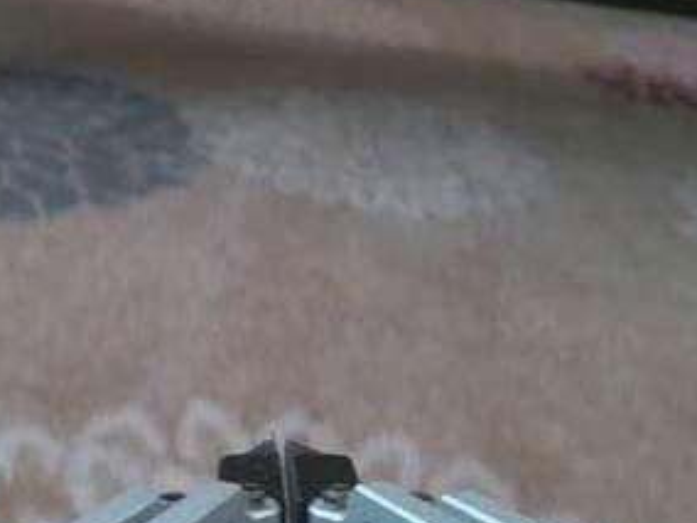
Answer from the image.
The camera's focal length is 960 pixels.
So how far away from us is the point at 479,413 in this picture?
about 51.8 cm
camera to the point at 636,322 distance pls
about 65.0 cm
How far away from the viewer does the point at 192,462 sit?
about 43.7 cm
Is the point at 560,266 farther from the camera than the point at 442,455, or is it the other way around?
the point at 560,266
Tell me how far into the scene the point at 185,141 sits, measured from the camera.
about 81.6 cm
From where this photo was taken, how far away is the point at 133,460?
about 43.0 cm
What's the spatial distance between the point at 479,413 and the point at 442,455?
about 4.7 cm
